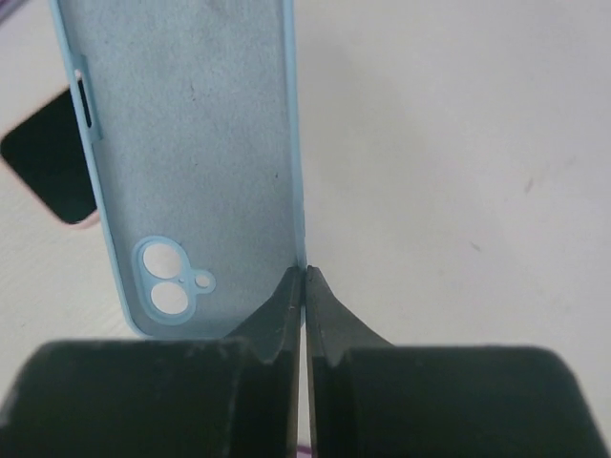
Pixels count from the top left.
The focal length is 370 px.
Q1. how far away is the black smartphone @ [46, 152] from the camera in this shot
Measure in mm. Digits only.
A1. 229

